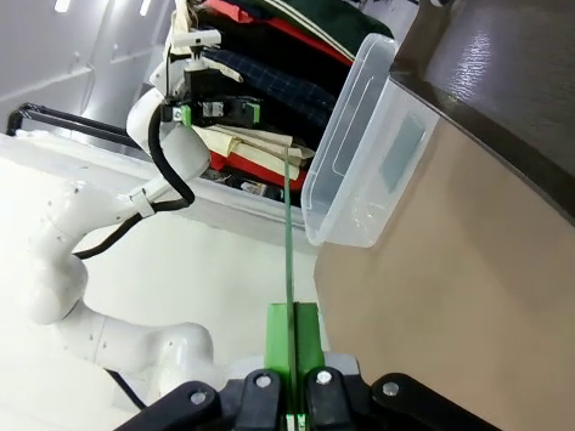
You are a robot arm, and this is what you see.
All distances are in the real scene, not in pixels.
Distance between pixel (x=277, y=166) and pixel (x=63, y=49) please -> approx. 2.25 m
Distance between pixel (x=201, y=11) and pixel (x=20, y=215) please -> approx. 1.25 m
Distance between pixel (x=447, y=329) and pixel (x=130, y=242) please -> approx. 1.70 m
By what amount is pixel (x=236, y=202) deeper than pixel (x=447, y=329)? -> approx. 1.73 m
